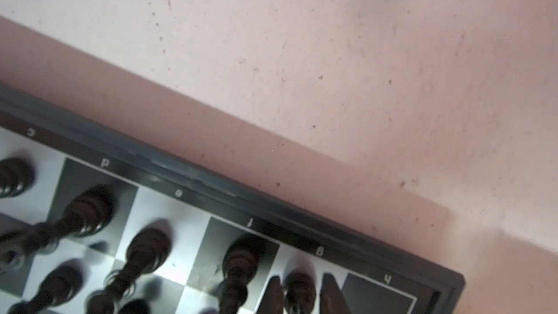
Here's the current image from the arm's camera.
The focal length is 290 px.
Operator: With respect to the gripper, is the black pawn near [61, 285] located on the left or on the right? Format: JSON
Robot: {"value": "left"}
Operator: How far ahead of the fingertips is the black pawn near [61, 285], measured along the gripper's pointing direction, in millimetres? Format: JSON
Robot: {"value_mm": 7}
